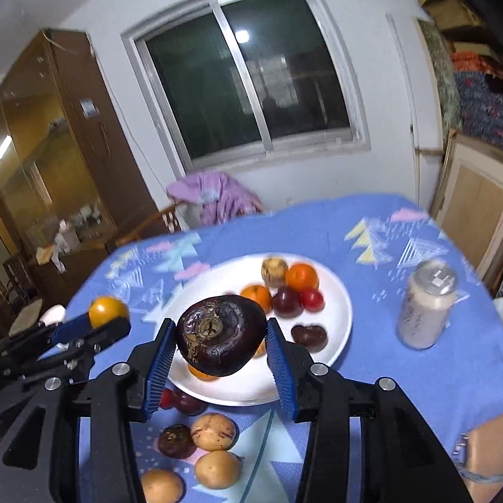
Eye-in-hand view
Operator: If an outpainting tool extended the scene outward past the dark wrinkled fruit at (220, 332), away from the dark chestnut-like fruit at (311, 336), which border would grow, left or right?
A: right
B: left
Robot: B
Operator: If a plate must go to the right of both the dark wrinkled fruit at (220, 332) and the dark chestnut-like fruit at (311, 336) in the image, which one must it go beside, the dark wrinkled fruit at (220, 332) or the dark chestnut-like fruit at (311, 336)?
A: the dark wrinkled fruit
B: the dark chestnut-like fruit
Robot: B
